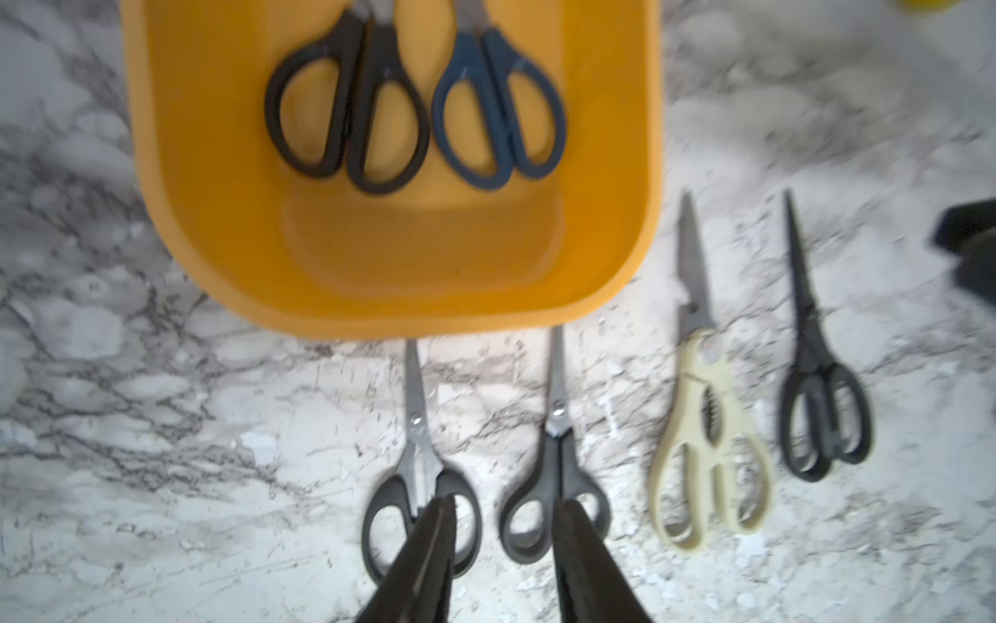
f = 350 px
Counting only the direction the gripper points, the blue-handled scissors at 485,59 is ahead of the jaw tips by 14.6 cm.
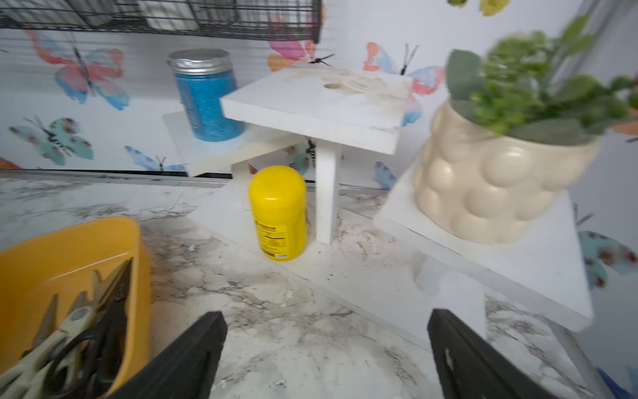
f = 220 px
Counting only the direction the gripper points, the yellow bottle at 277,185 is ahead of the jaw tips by 18.1 cm.
